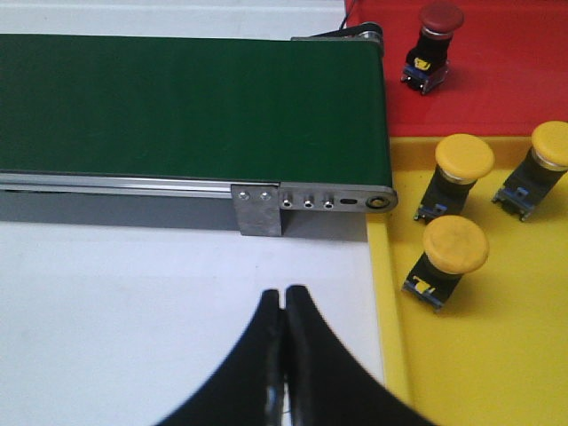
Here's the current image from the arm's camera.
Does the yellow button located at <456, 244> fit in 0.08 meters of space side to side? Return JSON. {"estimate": true}
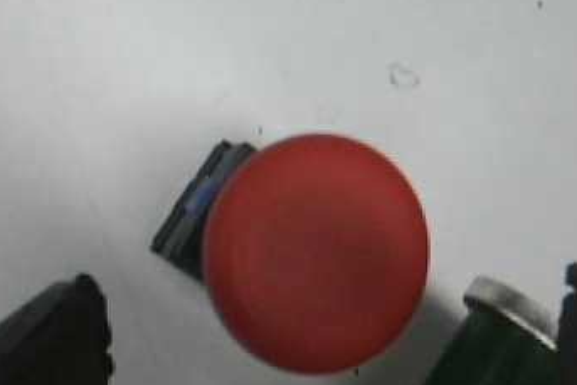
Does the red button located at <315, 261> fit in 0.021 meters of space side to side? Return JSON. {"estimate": false}
